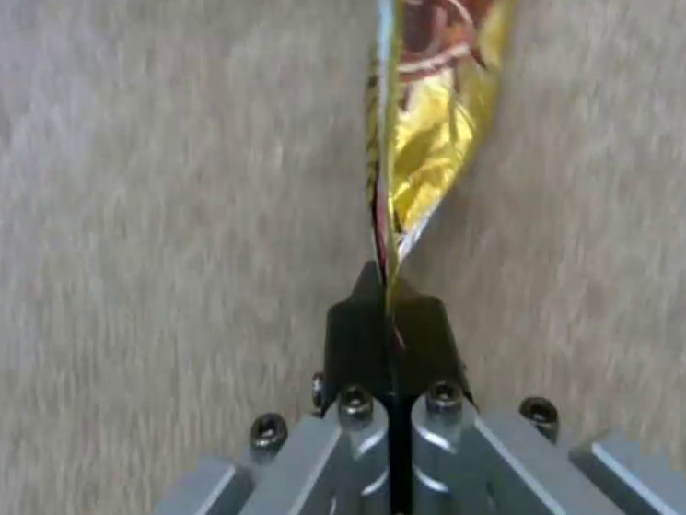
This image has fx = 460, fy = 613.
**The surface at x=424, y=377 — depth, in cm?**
10 cm.

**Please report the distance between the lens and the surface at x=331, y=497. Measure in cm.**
8 cm.

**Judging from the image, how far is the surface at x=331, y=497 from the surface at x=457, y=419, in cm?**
3 cm.

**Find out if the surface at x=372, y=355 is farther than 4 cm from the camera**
Yes.

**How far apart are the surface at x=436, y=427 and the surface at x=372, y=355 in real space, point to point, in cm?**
2 cm.

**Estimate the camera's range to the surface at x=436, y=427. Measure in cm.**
9 cm.

